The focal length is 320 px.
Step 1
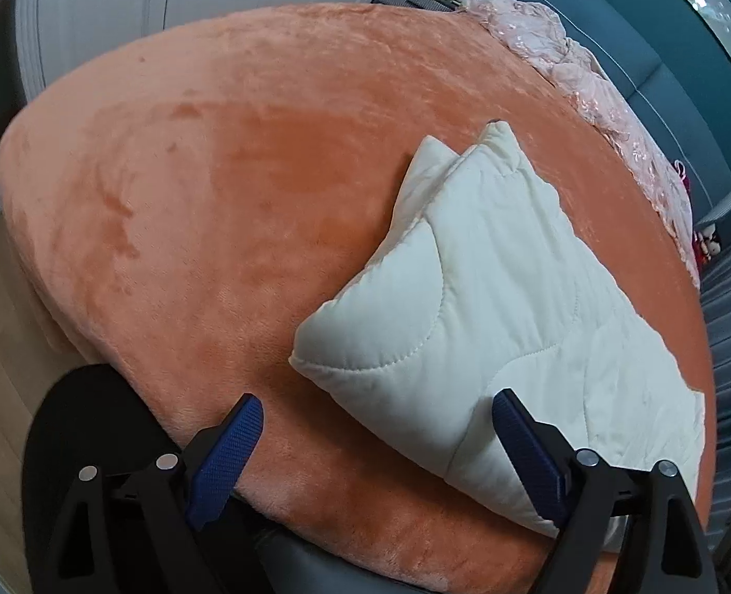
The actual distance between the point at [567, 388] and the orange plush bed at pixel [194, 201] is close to 22.6 cm.
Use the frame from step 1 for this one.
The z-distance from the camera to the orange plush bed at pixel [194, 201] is 15.4 cm.
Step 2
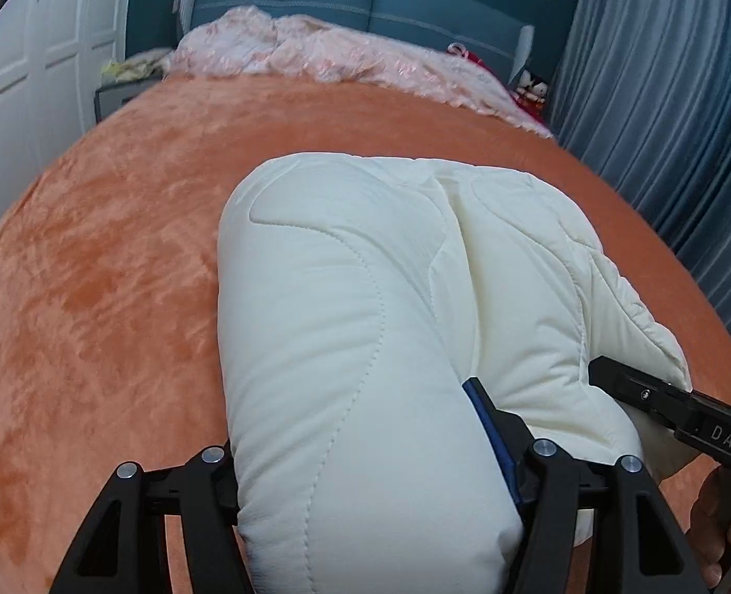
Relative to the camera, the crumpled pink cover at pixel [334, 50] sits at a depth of 95.3 cm.
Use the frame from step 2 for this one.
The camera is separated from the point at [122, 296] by 21.8 cm.
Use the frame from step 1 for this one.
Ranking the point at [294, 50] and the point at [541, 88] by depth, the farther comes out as the point at [541, 88].
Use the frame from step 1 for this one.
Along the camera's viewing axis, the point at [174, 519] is 4.5 cm out.
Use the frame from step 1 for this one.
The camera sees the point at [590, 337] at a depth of 15.8 cm.
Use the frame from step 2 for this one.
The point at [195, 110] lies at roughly 57.2 cm from the camera.
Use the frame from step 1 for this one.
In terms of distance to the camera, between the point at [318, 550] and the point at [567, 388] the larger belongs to the point at [567, 388].
